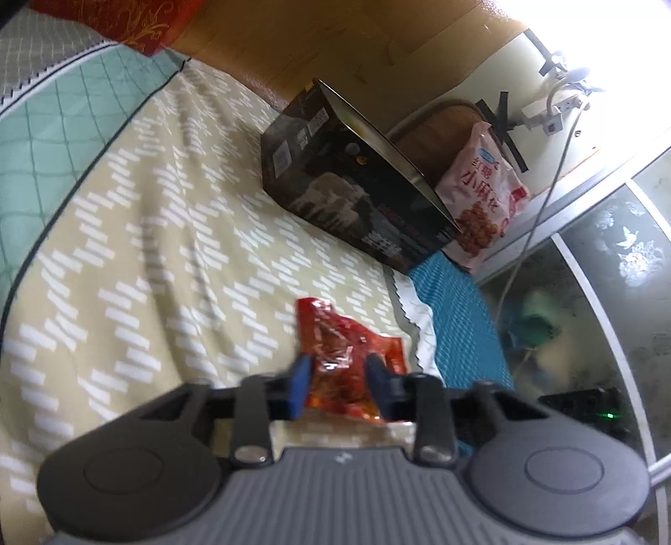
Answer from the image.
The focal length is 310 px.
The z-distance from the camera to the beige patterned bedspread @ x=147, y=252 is 4.9 in.
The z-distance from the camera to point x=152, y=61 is 8.2 in.
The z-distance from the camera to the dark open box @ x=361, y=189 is 9.5 in.
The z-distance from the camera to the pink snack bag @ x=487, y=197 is 19.3 in.
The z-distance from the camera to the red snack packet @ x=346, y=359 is 6.7 in.
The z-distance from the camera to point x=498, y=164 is 18.7 in.
